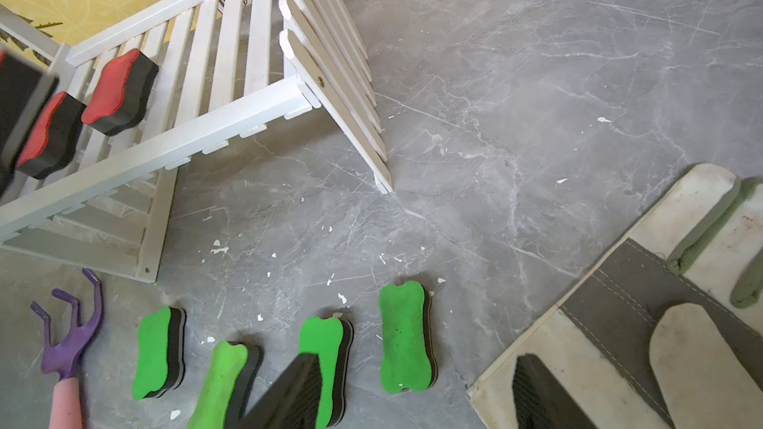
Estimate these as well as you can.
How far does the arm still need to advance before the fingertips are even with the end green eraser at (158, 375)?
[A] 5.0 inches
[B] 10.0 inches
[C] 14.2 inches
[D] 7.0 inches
[A] 5.0 inches
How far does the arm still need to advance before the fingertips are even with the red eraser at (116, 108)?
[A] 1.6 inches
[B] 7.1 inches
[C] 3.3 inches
[B] 7.1 inches
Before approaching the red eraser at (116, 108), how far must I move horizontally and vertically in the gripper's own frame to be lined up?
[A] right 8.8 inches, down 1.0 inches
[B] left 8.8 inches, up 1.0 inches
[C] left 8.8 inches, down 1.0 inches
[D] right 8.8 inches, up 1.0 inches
[B] left 8.8 inches, up 1.0 inches
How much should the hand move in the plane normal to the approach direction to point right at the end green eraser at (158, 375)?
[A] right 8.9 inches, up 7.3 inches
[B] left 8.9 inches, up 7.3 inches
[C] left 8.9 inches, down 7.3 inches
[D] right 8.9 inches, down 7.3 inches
[C] left 8.9 inches, down 7.3 inches
